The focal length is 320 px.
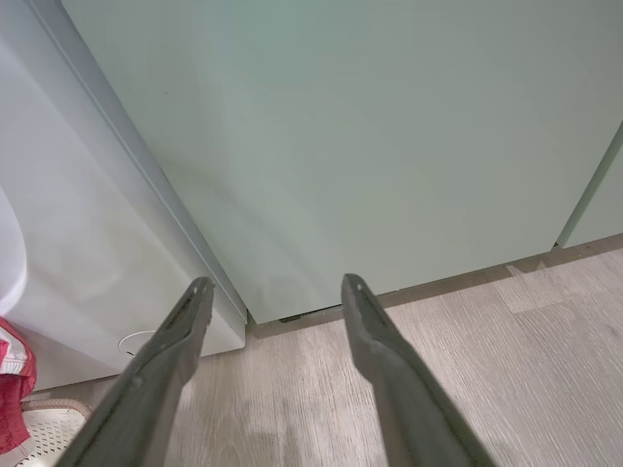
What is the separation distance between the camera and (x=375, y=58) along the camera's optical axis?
210 mm

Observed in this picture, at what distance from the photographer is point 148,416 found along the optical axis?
56mm

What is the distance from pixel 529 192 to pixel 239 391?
44.4cm

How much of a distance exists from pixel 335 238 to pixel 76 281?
10.70 inches

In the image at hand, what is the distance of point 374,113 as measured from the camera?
9.43 inches

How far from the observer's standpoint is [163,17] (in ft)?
0.540

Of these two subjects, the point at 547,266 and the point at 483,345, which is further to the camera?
the point at 547,266

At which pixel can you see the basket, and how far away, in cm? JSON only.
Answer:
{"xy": [54, 422], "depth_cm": 35.2}

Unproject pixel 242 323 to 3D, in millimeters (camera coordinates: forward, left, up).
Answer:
(457, 101, -134)

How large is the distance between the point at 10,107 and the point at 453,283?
1.867 feet

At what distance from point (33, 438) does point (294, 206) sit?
19.17 inches

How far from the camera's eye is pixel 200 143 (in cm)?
22.4

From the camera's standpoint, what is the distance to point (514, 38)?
22.2 cm

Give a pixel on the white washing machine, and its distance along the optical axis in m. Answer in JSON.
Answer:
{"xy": [54, 195], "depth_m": 0.222}

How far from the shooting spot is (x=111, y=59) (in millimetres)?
172

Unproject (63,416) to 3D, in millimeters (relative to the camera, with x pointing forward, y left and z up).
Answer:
(341, 300, -224)

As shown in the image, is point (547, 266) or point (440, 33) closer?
point (440, 33)

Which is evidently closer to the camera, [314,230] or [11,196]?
[11,196]

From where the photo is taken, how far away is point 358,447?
0.400 metres
